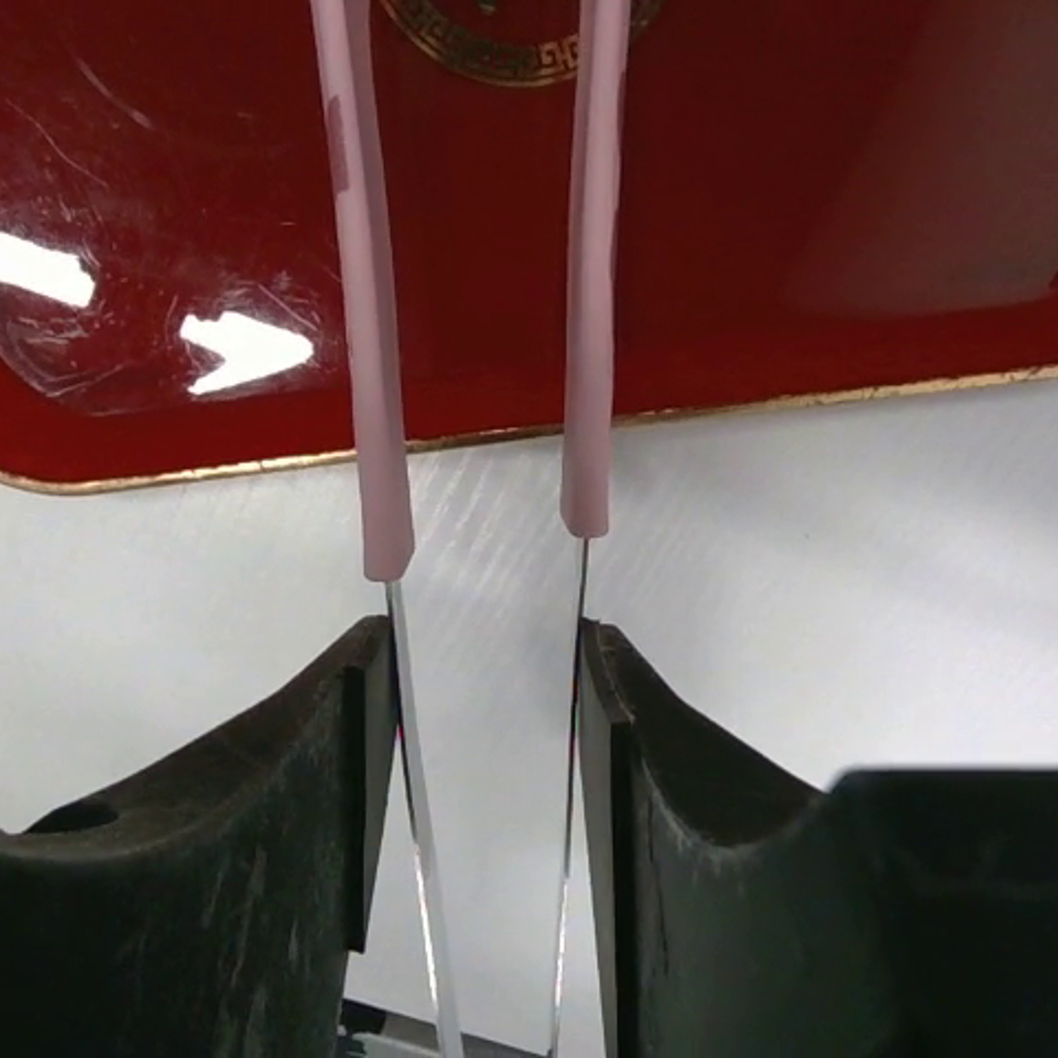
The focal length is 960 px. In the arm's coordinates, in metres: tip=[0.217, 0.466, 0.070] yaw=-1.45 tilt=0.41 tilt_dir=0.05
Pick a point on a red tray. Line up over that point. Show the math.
Red tray: pixel (946, 177)
Going straight down, the gripper lands at: (492, 487)
Offset right in the image ≈ 0.084 m
Offset up in the image ≈ 0.063 m
Image right, in the arm's axes = (cos(yaw), sin(yaw)) = (cos(-1.45), sin(-1.45)) = (0.121, -0.993)
Image up, in the arm's axes = (-sin(yaw), cos(yaw)) = (0.993, 0.121)
Move = offset right × image right + offset up × image up = 0.084 × (0.121, -0.993) + 0.063 × (0.993, 0.121) = (0.073, -0.076) m
Target = tip + move = (0.217, 0.466) + (0.073, -0.076) = (0.290, 0.390) m
Distance to move = √(0.073² + (-0.076)²) = 0.105 m
Already lined up (within 0.02 m)? 0.105 ≥ 0.02, so no
